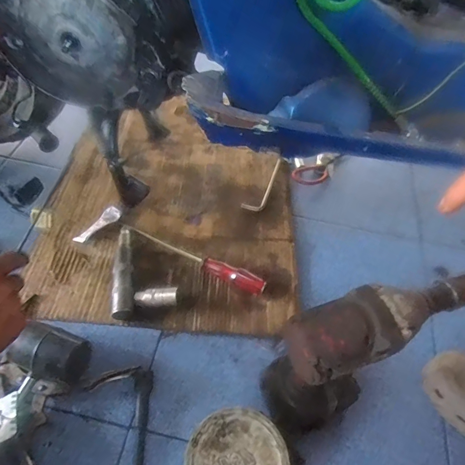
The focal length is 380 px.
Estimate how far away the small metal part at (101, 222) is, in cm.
64.3
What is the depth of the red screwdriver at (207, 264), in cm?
60.9
